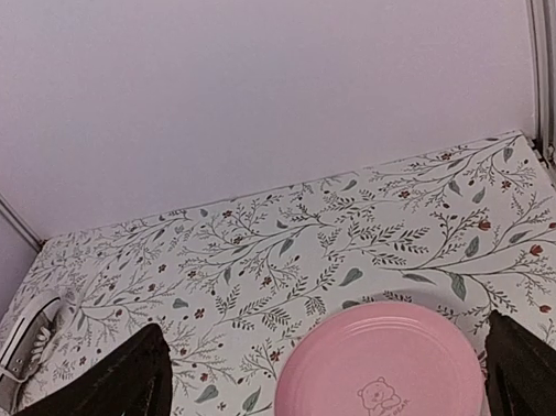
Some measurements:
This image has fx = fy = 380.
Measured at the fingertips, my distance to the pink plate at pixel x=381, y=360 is 28.8 centimetres.
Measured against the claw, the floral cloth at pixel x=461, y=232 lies right.
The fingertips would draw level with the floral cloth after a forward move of 28.3 centimetres.
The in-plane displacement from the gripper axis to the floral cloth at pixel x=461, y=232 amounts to 16.8 centimetres right and 18.0 centimetres down.
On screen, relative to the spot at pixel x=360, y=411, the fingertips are higher.
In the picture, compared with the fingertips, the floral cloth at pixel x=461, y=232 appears higher.
